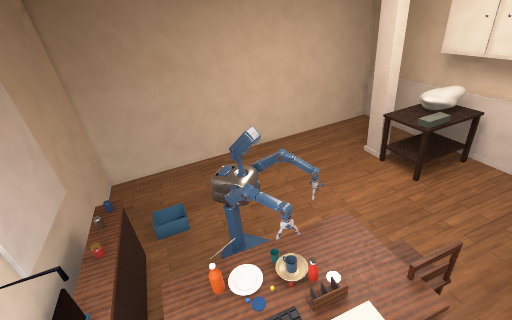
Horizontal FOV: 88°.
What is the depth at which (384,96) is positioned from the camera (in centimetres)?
407.9

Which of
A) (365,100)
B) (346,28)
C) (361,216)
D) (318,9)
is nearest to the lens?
(361,216)

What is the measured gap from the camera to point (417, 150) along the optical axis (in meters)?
4.064

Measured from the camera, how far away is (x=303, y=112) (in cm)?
558.9

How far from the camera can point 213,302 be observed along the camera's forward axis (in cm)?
184.8

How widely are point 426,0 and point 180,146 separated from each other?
4747 mm

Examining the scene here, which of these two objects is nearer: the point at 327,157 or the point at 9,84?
the point at 9,84

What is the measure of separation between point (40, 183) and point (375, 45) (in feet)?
19.330

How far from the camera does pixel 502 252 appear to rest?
8.977 feet

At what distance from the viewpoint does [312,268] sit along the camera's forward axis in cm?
183.8

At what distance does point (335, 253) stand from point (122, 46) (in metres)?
4.001

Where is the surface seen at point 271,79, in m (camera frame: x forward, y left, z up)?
(5.010, -0.292, 1.518)

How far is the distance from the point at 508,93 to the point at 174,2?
4820 mm

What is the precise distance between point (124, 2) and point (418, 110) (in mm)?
4566

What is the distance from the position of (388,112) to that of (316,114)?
1737mm

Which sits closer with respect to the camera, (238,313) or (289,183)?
(238,313)

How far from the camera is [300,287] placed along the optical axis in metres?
1.868

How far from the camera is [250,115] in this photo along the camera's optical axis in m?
5.174

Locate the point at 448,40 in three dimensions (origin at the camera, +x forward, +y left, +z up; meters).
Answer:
(3.693, -2.676, 1.661)

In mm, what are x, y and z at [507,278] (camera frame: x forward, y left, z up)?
(2498, -2364, -1114)

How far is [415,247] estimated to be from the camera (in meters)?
2.911

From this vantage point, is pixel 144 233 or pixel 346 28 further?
pixel 346 28

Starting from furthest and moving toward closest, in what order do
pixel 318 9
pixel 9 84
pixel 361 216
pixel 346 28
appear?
pixel 346 28, pixel 318 9, pixel 361 216, pixel 9 84
